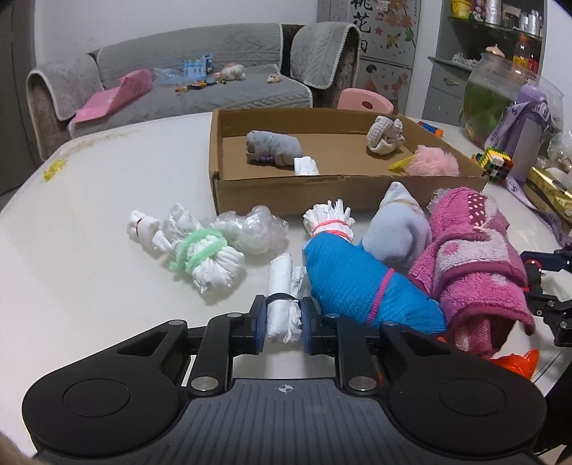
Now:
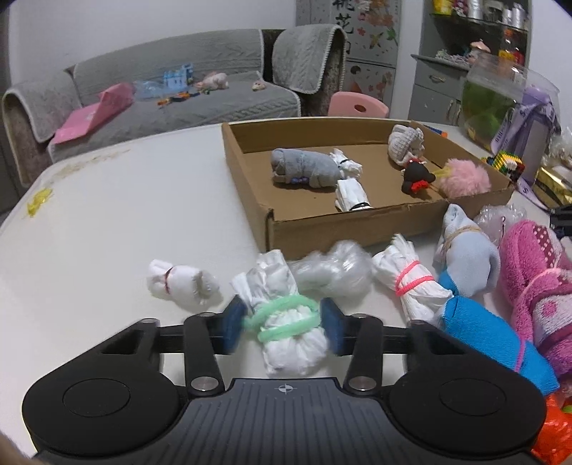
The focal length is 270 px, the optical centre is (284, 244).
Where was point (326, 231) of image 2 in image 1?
[261, 192]
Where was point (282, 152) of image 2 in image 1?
[254, 133]
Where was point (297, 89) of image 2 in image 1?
[310, 84]
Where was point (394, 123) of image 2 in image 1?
[378, 114]
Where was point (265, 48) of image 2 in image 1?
[284, 42]
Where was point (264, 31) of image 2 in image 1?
[284, 26]
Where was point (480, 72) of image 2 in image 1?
[482, 73]
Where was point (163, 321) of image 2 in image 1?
[129, 256]
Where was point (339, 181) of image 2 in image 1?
[295, 159]
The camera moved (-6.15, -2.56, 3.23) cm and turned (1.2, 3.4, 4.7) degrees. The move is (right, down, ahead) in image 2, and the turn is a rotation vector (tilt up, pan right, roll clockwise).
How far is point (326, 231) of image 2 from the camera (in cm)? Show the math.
In image 1: (261, 192)
Lens distortion: small
Without the rotation = (261, 192) rotated by (-1.2, -3.4, -4.7) degrees = (241, 200)
Shift in x = 241 - 326 = -85 px
Pixels from centre = 241 - 284 = -43 px
Depth = (focal length * move right - pixels from centre * move ahead) / shift = (270 * (-6.15) - (-43) * 3.23) / (-85) = (-1660.5 - (-138.89)) / (-85) = -1521.61 / (-85) = 17.9 cm
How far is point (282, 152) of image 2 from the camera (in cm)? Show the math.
In image 1: (254, 133)
Lens distortion: too large to triangulate
Depth ~ 26.1 cm
